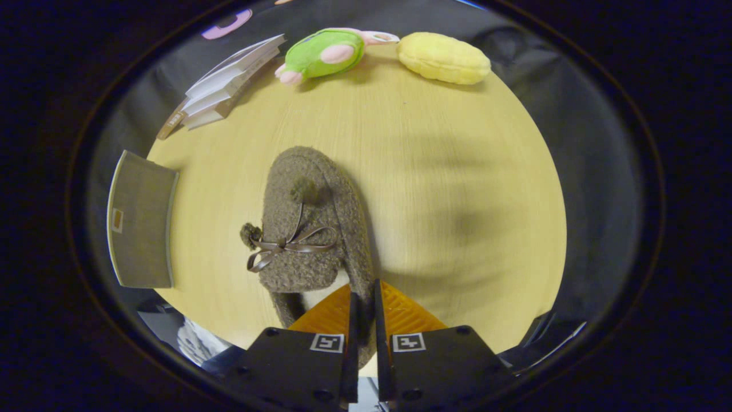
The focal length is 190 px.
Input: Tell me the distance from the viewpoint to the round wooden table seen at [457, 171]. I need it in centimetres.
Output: 20
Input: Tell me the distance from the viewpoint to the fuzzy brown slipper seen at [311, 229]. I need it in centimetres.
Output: 13
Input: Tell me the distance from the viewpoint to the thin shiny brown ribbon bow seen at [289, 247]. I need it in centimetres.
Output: 13
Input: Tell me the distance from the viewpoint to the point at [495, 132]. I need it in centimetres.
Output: 21
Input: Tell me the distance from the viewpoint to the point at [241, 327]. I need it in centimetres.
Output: 16
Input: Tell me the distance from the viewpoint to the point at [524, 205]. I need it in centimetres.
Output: 18
